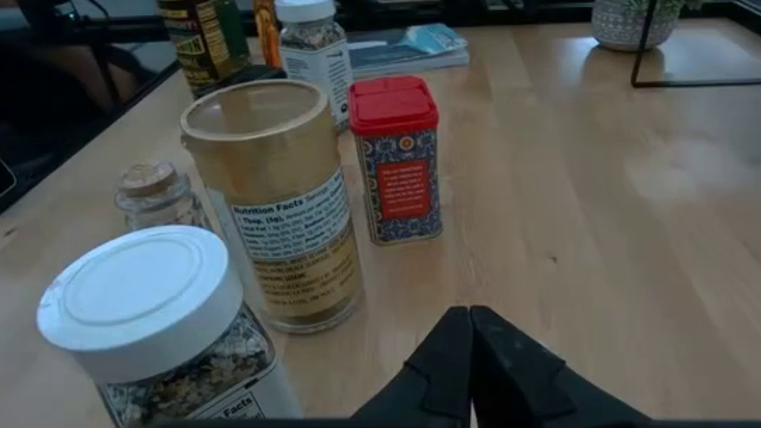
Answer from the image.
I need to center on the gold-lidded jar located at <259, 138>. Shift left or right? left
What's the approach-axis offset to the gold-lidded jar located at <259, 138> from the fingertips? 7.1 cm
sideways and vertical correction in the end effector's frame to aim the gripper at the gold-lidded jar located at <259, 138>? left: 7.1 cm, up: 3.5 cm
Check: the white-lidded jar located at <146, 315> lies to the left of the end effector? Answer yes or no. yes
